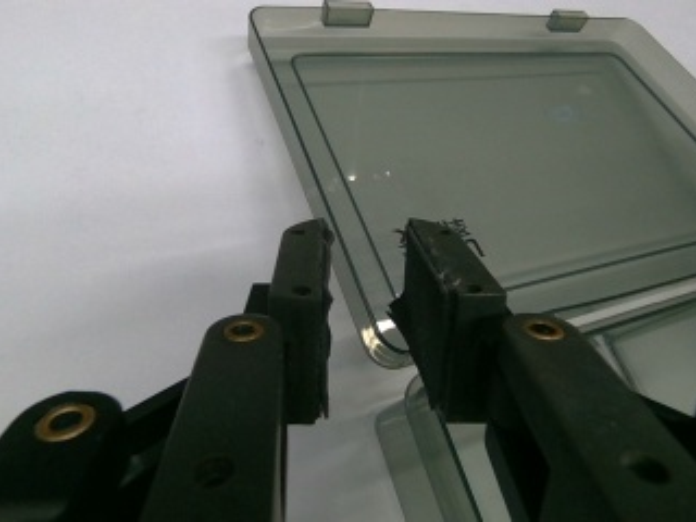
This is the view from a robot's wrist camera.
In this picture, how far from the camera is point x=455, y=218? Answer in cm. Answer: Looks like 17.3 cm.
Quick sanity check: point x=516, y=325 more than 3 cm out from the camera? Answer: yes
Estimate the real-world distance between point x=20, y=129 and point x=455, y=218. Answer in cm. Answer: Best guess: 14.6 cm.
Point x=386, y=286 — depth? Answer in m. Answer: Looks like 0.145 m.
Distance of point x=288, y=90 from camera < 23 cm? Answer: yes
